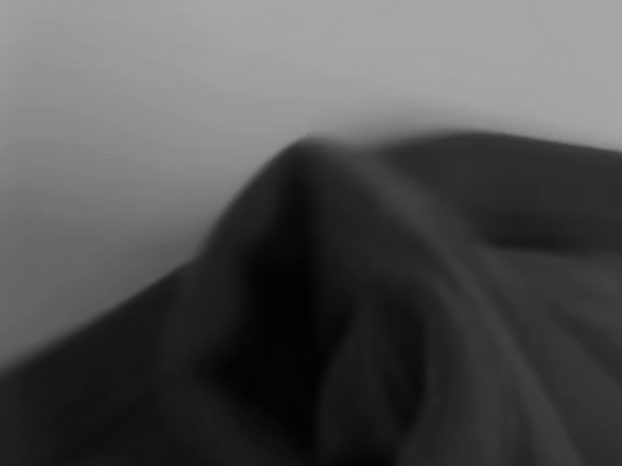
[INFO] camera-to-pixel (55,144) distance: 0.259 metres.
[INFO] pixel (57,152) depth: 0.259 metres.
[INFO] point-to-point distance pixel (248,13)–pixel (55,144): 0.054 metres.
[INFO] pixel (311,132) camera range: 0.280 metres.
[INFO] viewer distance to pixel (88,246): 0.258 metres.
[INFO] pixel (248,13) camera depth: 0.281 metres.
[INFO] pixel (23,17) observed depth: 0.261 metres.
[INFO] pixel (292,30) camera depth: 0.284 metres.
